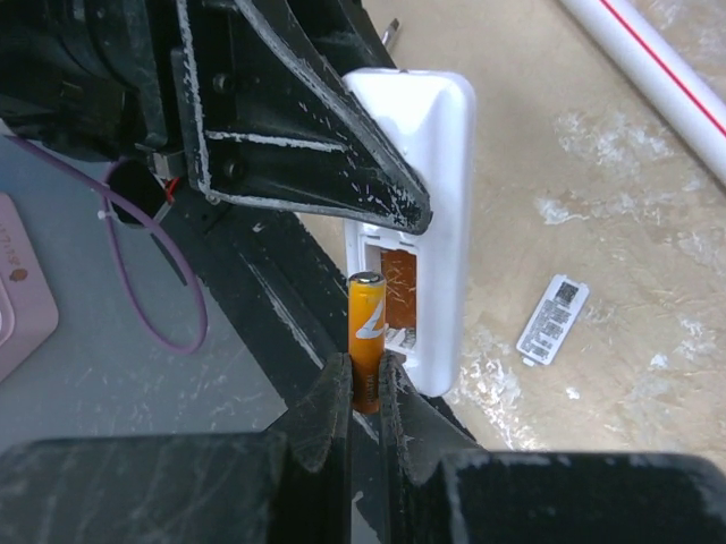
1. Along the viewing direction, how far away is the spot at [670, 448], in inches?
11.2 inches.
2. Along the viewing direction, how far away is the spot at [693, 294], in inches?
11.1 inches.
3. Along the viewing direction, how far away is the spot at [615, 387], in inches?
11.8 inches.
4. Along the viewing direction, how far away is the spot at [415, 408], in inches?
3.8 inches.
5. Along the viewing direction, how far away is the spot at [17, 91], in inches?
9.5 inches.
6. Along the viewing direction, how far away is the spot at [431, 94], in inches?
5.9 inches.
